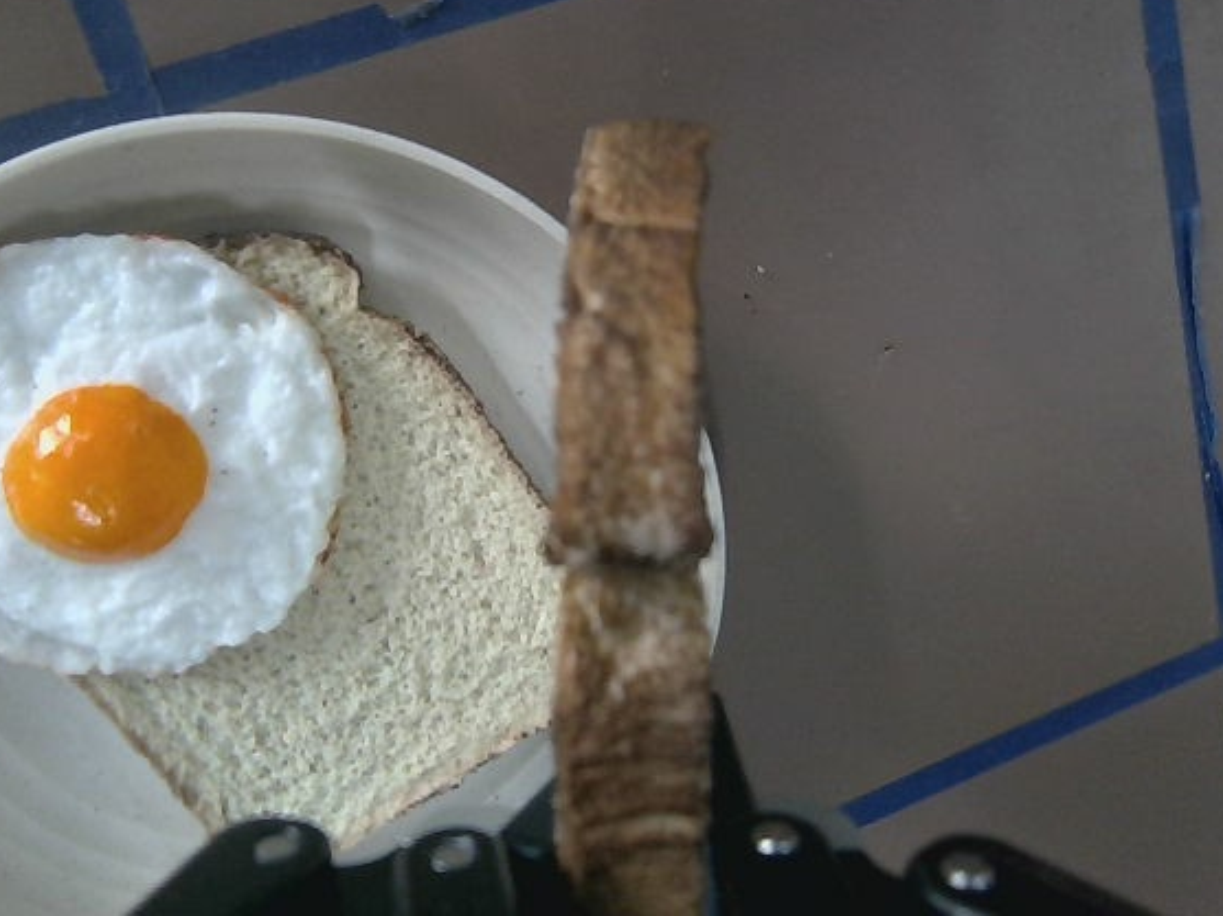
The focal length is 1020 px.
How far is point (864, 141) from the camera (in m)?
0.25
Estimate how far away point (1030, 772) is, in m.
0.30
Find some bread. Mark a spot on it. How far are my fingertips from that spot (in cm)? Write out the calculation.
Where the fingertips would meet: pixel (648, 756), depth ≈ 16.0 cm
Bread: pixel (633, 523), depth ≈ 10.9 cm
Ahead = object depth - fingertip depth = 10.9 - 16.0 = -5.1 cm
Right of the fingertips ≈ -0.5 cm
Down from the fingertips ≈ -4.3 cm
Total distance = √(ahead² + right² + down²) = √((-5.1)² + (-0.5)² + (-4.3)²) = 6.7 cm
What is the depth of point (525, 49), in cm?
22.6
